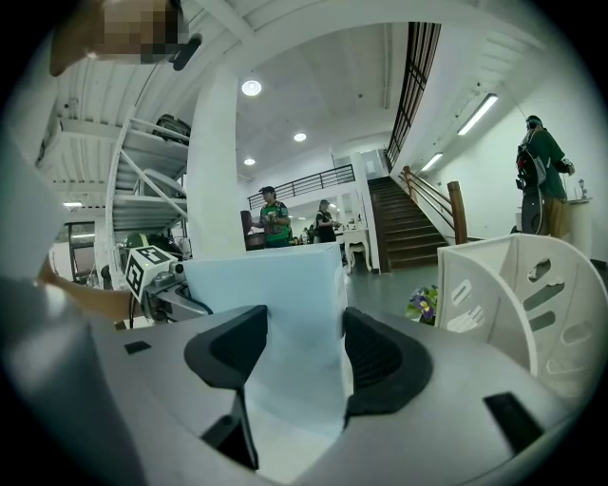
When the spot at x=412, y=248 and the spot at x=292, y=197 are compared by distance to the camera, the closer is the spot at x=412, y=248.
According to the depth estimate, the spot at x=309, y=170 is 680 cm from the camera.
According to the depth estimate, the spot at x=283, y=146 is 627 cm from the camera.
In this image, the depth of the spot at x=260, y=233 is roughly 166 cm.
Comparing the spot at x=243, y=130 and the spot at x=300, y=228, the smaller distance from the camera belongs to the spot at x=243, y=130.
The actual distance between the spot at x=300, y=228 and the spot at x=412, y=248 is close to 576 cm.
